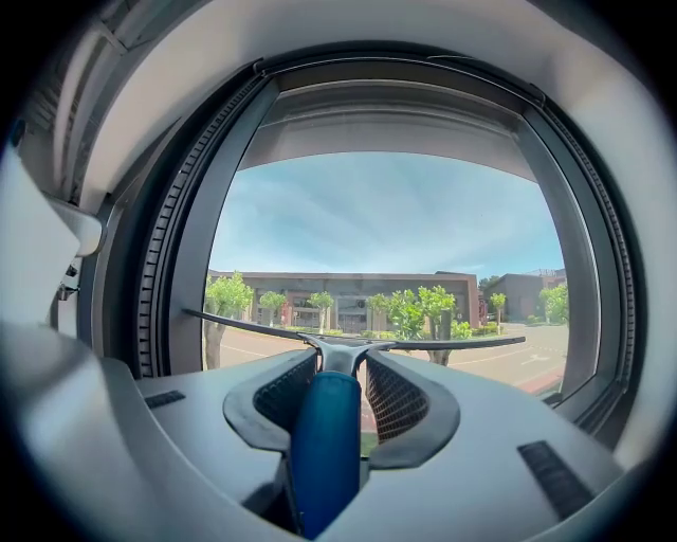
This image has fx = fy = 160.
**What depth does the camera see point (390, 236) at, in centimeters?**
~31.6 centimeters

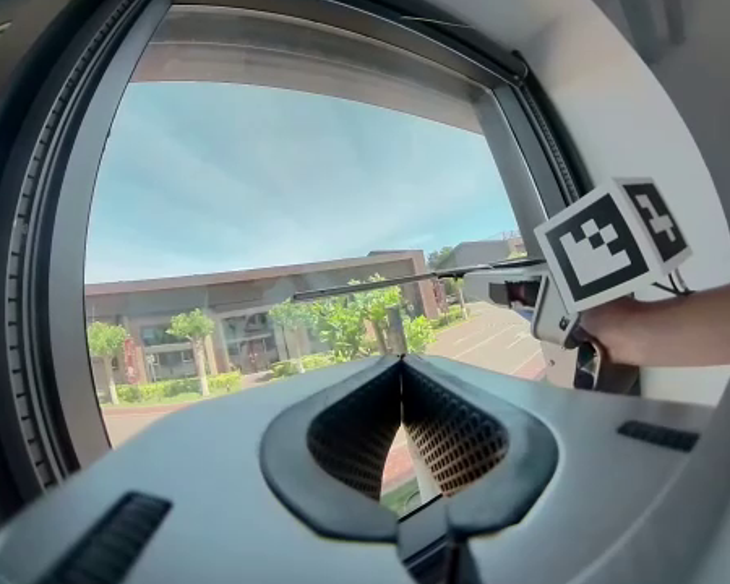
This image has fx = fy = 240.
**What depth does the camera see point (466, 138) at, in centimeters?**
~49.3 centimeters

